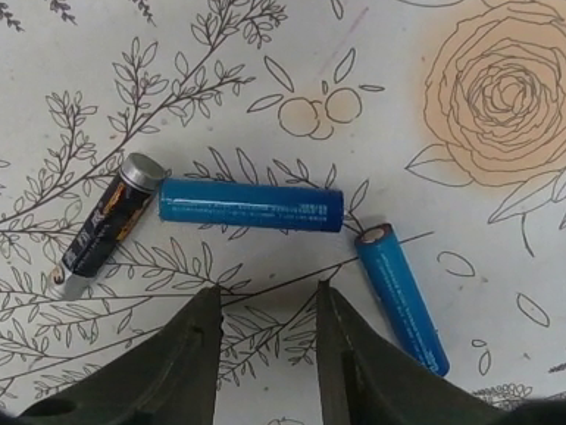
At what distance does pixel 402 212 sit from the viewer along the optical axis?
142 mm

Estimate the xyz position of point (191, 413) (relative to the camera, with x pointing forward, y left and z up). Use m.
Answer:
(0.096, 0.015, -0.034)

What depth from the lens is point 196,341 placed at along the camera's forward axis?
0.10 meters

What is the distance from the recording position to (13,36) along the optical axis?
0.429 feet

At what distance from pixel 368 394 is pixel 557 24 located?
9.1cm

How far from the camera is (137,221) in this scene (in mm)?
142

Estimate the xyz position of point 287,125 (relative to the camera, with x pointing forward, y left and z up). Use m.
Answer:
(0.135, -0.001, 0.020)

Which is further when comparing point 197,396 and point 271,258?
point 271,258

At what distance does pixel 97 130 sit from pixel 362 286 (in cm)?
7.6

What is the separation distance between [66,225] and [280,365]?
69mm

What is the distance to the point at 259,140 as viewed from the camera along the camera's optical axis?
0.14 m

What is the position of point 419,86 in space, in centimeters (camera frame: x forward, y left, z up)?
(13.1, -3.1, 2.8)

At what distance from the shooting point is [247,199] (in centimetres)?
13.4

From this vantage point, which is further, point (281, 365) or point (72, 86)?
point (281, 365)

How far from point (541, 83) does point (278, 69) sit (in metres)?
0.06

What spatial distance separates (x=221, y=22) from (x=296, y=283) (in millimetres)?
66

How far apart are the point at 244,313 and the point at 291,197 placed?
39mm

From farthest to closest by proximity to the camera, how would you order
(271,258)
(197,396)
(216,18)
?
(271,258) → (216,18) → (197,396)

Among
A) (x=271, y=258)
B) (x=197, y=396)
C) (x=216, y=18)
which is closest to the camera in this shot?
(x=197, y=396)

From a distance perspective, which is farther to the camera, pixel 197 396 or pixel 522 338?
pixel 522 338

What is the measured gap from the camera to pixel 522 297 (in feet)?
0.49

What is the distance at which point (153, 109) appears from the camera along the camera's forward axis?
13.6 cm

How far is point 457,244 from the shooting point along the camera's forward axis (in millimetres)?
144
